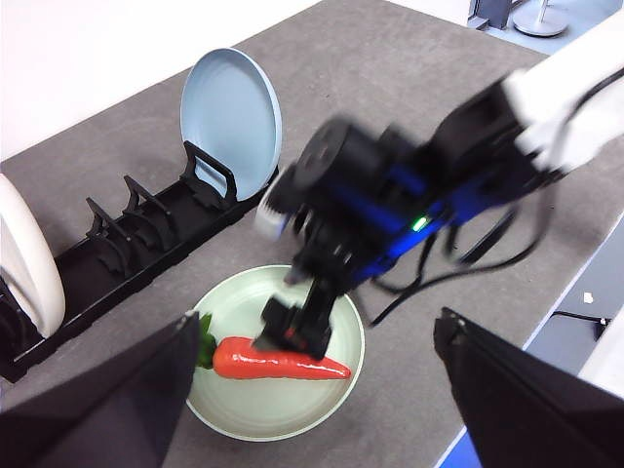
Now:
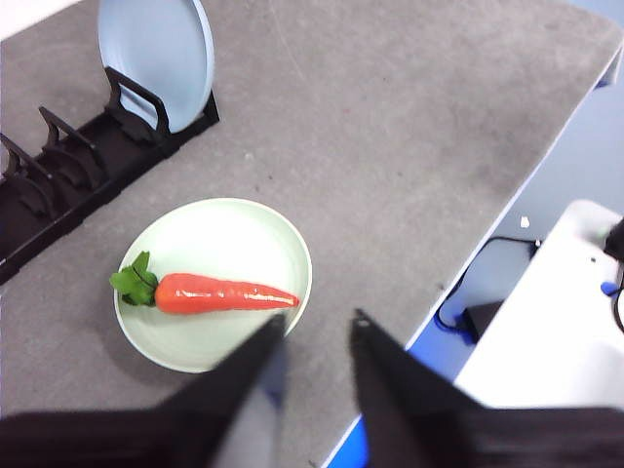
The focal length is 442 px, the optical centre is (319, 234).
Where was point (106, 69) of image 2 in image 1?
[185, 143]
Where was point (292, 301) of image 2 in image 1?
[343, 373]
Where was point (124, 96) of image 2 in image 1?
[198, 166]
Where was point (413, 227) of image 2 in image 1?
[469, 303]
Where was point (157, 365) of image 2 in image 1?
[210, 429]
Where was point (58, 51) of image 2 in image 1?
[143, 124]
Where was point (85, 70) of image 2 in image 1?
[165, 142]
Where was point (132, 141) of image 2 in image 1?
[201, 208]
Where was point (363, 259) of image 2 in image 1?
[416, 333]
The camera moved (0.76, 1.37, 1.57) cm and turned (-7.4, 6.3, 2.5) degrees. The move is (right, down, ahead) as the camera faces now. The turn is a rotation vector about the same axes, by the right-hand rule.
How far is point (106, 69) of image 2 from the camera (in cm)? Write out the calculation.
In image 1: (185, 143)
Lens distortion: small
With the camera's turn undone = (185, 143) rotated by (7.4, -6.3, -2.5) degrees = (118, 84)
Parallax in y = 84 - 69 = 15 px
Pixels from centre = 84 - 234 = -150 px
Depth = (focal length * move down - pixels from centre * move ahead) / parallax = (442 * 1.37 - (-150) * 1.57) / 15 = (605.54 - (-235.5)) / 15 = 841.04 / 15 = 56.1 cm
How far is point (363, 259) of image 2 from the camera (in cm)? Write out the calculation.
In image 1: (416, 333)
Lens distortion: small
With the camera's turn undone = (416, 333) rotated by (7.4, -6.3, -2.5) degrees = (367, 270)
Parallax in y = 270 - 259 = 11 px
Pixels from centre = 270 - 234 = 36 px
Depth = (focal length * move down - pixels from centre * move ahead) / parallax = (442 * 1.37 - 36 * 1.57) / 11 = (605.54 - 56.52) / 11 = 549.02 / 11 = 49.9 cm
